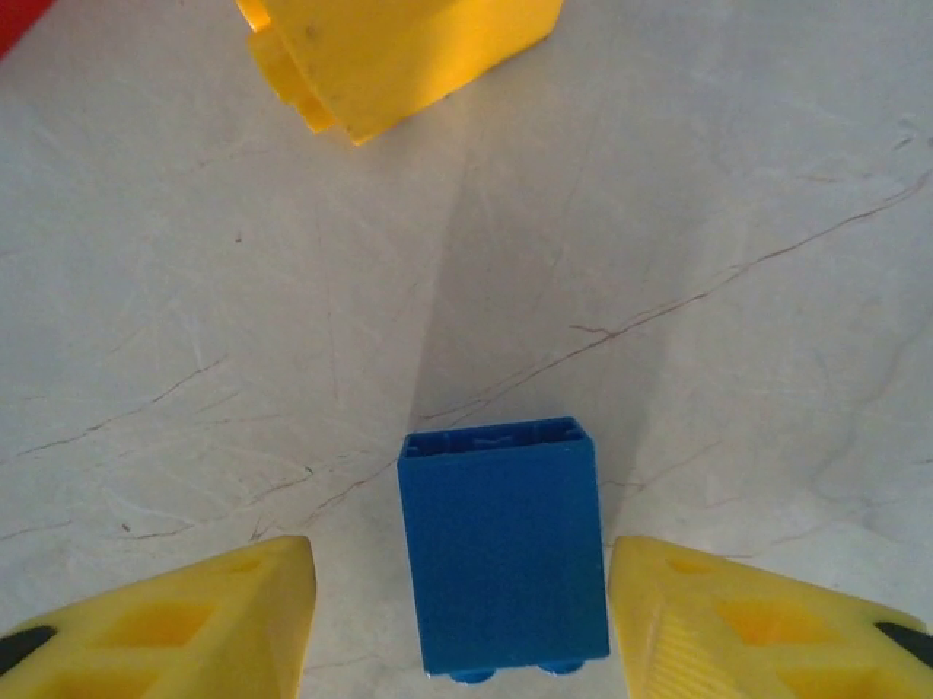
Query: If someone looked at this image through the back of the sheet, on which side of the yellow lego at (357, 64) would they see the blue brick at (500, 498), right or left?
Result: Left
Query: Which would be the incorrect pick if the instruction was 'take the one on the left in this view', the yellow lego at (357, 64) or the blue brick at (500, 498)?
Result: The blue brick
